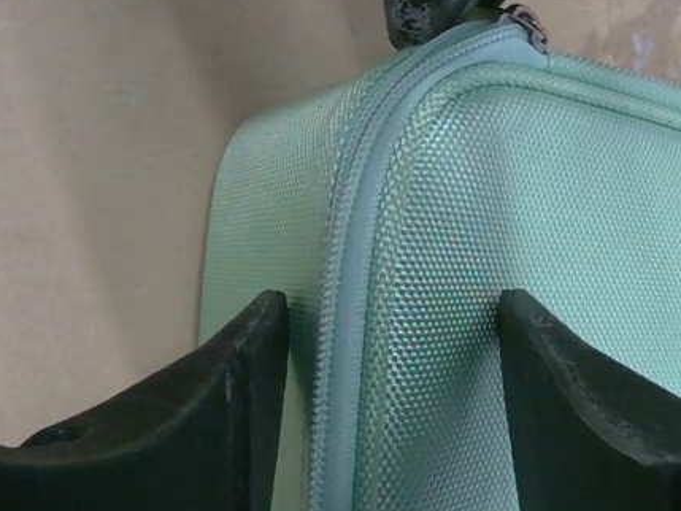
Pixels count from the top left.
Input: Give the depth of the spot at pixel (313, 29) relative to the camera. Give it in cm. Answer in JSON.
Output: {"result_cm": 21.9}
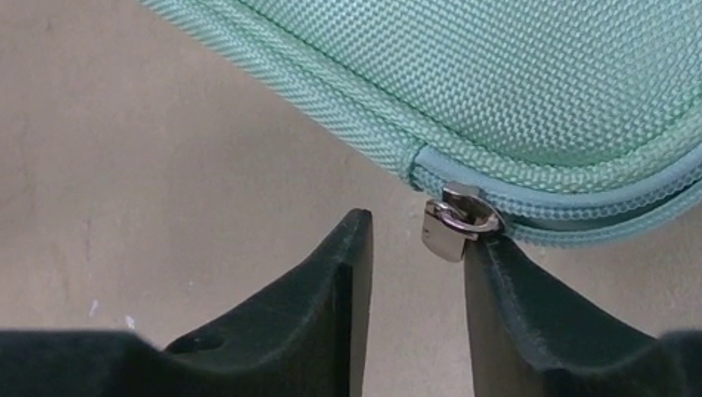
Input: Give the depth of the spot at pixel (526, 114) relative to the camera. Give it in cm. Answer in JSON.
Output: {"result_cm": 10.9}
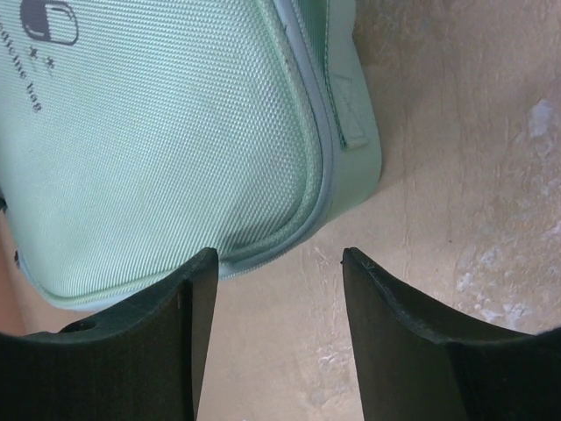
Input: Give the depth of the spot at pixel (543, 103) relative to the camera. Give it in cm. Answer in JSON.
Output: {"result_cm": 16.9}
